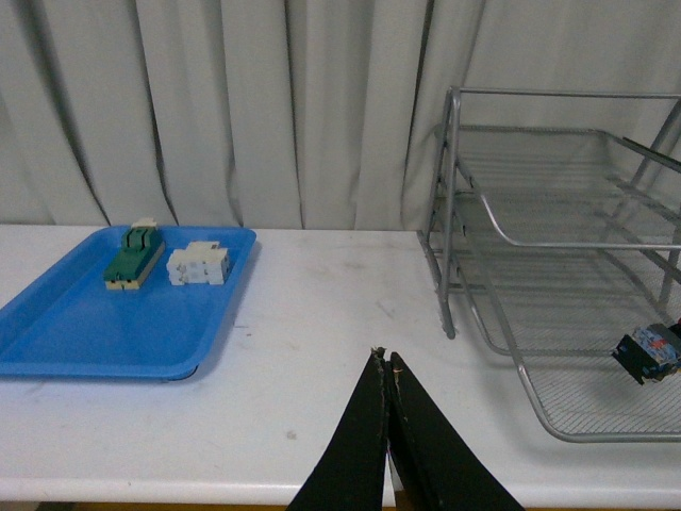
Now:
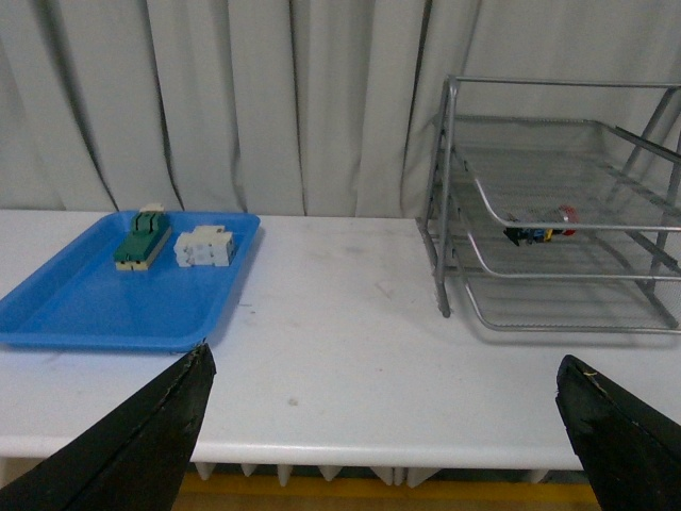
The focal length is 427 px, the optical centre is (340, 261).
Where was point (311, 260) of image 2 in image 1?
[309, 276]
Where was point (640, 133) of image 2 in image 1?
[649, 145]
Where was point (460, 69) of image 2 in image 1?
[462, 77]
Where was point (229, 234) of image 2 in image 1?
[224, 251]
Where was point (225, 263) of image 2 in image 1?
[219, 281]
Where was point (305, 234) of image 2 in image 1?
[303, 249]
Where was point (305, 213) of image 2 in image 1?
[303, 226]
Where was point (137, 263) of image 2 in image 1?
[128, 282]
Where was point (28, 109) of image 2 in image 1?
[14, 121]
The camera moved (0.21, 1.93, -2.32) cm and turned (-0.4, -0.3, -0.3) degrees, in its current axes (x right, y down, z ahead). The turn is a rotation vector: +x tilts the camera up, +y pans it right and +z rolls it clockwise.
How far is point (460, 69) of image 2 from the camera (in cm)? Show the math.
In image 1: (462, 77)
Lens distortion: small
Without the rotation = (462, 77) rotated by (0.4, 0.3, 0.3) degrees = (466, 74)
Shift in x = 466 − 460 = 6 px, too small to triangulate
Depth ≈ 60.9 cm
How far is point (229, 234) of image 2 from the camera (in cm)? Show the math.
In image 1: (224, 251)
Lens distortion: small
Without the rotation = (224, 251) rotated by (0.4, 0.3, 0.3) degrees = (226, 247)
Shift in y = 247 − 234 = 13 px
Pixels from centre = 247 − 261 = -14 px
Depth = (focal length × move down − pixels from centre × move ahead) ÷ shift = (427 × 1.93 − (-14) × (-2.32)) ÷ 13 = (824.11 − 32.48) ÷ 13 = 791.63 ÷ 13 = 60.9 cm
